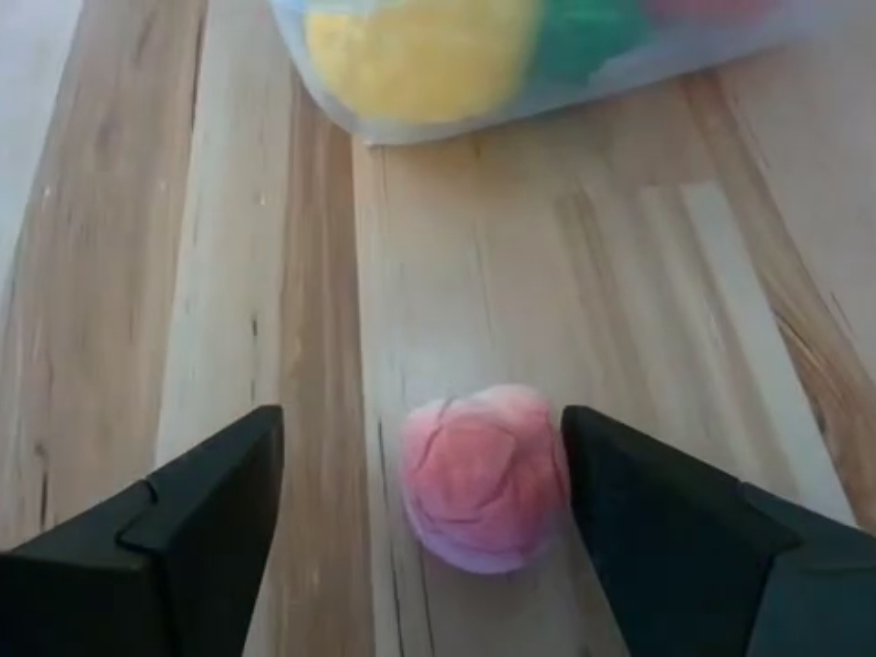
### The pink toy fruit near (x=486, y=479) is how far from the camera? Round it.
0.09 m

